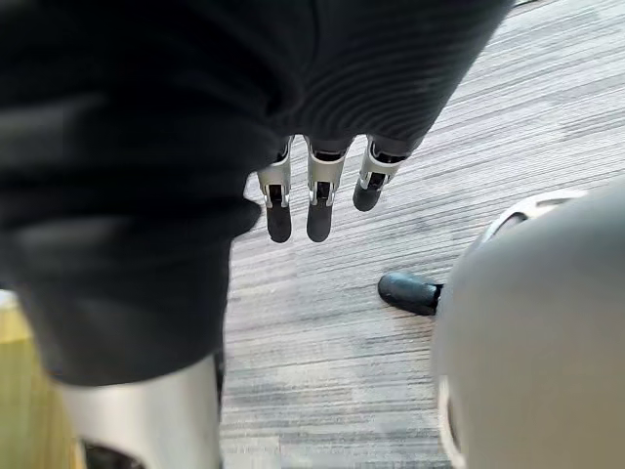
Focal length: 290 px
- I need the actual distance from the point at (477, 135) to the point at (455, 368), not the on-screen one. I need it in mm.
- I get 562 millimetres.
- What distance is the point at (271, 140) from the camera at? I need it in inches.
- Approximately 2.5 inches.
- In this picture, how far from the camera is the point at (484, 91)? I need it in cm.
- About 56.5 centimetres from the camera.
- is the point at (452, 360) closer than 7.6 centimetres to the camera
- No.
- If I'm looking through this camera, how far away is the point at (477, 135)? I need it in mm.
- Roughly 552 millimetres.
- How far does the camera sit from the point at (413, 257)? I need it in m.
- I'd say 0.549 metres.
